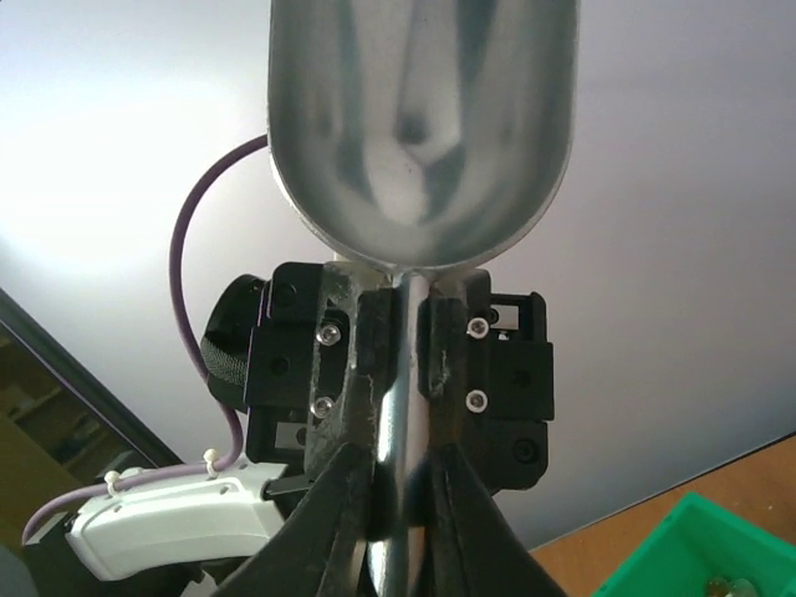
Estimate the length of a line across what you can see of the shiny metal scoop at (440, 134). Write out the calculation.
Physical size ≈ 6.0 cm
Opposite edges: (270, 134), (570, 134)
Size in pixels = 570 - 270 = 300 px
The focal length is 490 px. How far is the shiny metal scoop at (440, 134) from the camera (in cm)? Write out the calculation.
Distance = focal length · physical size / size in pixels = 490 · 6.0 / 300 = 9.8 cm
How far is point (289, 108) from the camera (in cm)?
9.7
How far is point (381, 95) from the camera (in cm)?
10.0
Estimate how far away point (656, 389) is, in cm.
59.1
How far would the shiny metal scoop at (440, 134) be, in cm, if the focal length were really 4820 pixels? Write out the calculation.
Distance = focal length · physical size / size in pixels = 4820 · 6.0 / 300 = 96.4 cm
